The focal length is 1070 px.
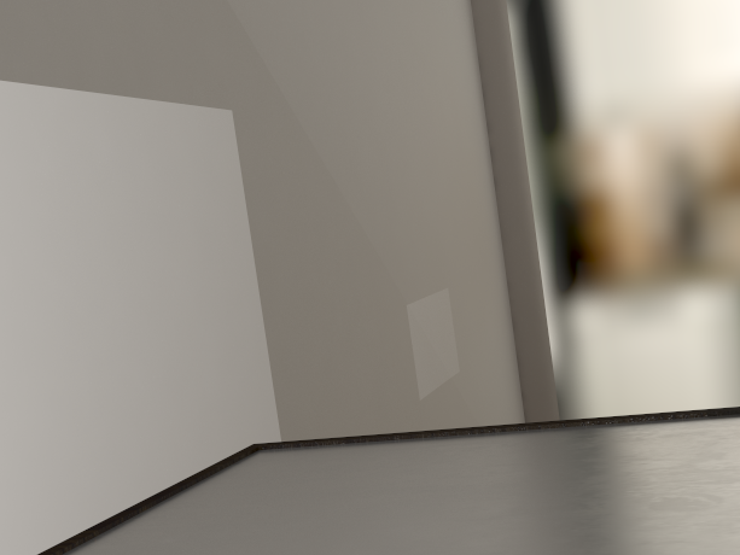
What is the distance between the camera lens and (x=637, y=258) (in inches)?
170

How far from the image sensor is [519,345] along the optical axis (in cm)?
455

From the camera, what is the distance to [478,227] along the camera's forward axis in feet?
13.8

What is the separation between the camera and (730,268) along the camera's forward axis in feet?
13.8

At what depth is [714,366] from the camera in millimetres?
4250

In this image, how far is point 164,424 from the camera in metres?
1.96

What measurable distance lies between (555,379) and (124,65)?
2904mm

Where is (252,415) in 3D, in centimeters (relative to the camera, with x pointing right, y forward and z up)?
(-24, 228, -29)

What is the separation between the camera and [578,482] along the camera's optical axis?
0.82 meters

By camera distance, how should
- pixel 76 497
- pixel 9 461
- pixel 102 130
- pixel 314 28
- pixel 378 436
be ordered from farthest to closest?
1. pixel 314 28
2. pixel 102 130
3. pixel 76 497
4. pixel 9 461
5. pixel 378 436

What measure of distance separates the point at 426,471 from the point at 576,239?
3571 millimetres

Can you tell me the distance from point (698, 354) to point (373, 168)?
1.85 m

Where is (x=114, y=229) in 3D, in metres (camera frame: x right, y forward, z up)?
(-0.44, 1.89, 0.08)

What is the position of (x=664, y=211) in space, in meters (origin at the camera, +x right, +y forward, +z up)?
(1.20, 4.27, 0.27)

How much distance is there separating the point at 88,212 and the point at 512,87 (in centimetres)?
293

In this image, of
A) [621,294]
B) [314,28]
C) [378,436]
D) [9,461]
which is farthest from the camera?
[621,294]

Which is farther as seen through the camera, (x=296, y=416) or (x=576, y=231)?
(x=576, y=231)

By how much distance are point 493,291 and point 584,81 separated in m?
0.94

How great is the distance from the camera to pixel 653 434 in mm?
948

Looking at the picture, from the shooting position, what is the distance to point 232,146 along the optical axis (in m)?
2.33

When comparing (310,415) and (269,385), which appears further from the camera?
(310,415)

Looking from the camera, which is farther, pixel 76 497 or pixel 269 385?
pixel 269 385

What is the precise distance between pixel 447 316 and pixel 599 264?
100 centimetres
